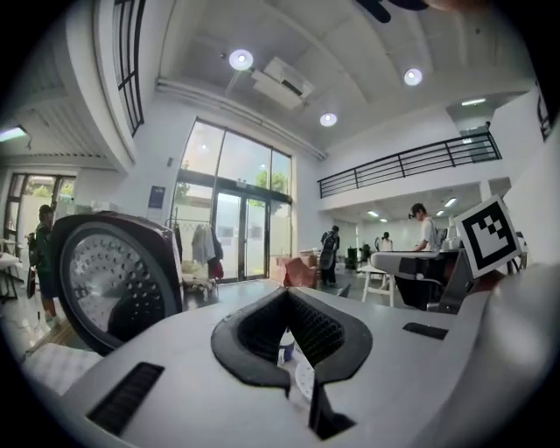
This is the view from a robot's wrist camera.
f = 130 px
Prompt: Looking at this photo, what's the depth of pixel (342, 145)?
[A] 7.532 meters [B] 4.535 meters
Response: [B]

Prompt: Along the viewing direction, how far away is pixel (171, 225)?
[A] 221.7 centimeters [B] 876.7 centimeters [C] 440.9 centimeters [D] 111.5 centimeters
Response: [A]

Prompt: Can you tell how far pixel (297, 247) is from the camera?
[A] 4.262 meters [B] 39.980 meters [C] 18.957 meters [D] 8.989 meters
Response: [A]

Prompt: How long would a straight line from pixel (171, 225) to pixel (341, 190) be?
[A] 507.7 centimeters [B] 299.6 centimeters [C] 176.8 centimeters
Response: [A]

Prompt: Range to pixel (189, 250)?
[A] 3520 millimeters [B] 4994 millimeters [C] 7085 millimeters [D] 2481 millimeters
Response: [D]

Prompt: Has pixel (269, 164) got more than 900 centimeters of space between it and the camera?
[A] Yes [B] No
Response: [B]

